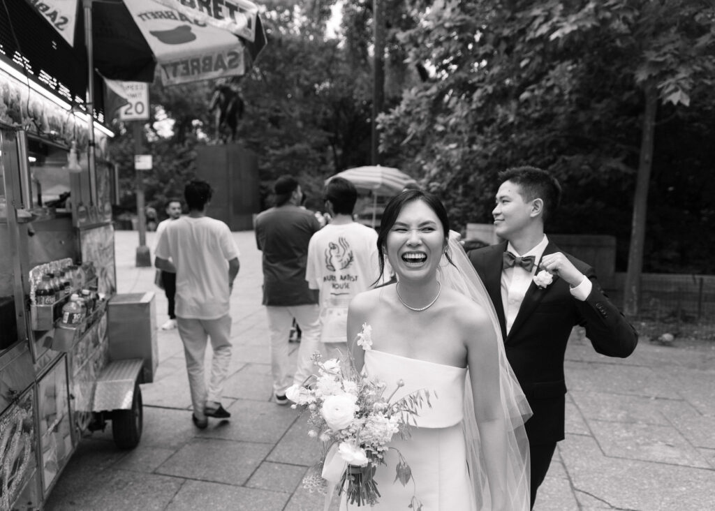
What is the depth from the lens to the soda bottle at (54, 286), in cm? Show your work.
Edges: (54, 272), (55, 301)
True size parallel to the image plane ≈ 15.4 cm
Size in pixels = sqrt((55 - 54)^2 + (301 - 272)^2) = 29 px
Focal length ≈ 540 px
Distance = focal length * true size / size in pixels = 540 * 15.4 / 29 = 286.8 cm
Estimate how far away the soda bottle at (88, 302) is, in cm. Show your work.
Edges: (84, 289), (90, 312)
True size parallel to the image plane ≈ 15.6 cm
Size in pixels = sqrt((90 - 84)^2 + (312 - 289)^2) = 24 px
Distance = focal length * true size / size in pixels = 540 * 15.6 / 24 = 351.0 cm
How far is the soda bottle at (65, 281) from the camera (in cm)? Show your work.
Edges: (65, 270), (67, 295)
True size parallel to the image plane ≈ 14.5 cm
Size in pixels = sqrt((67 - 65)^2 + (295 - 270)^2) = 25 px
Distance = focal length * true size / size in pixels = 540 * 14.5 / 25 = 313.2 cm
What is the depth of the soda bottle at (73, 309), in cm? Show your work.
Edges: (73, 293), (73, 325)
True size parallel to the image plane ≈ 17.7 cm
Size in pixels = 325 - 293 = 32 px
Distance = focal length * true size / size in pixels = 540 * 17.7 / 32 = 298.7 cm
